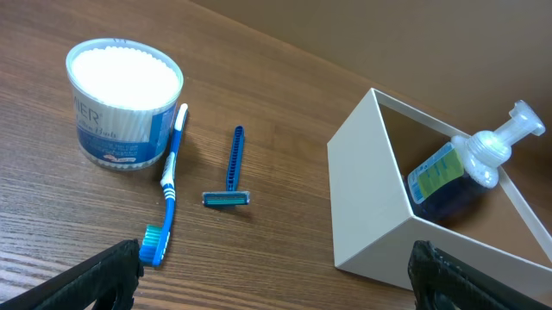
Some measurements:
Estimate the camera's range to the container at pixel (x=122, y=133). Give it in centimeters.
21.3 centimeters
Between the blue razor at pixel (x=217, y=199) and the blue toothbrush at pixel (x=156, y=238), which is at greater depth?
the blue razor
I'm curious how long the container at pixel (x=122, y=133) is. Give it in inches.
4.3 inches
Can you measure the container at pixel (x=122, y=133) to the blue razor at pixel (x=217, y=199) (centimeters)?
9.6 centimeters
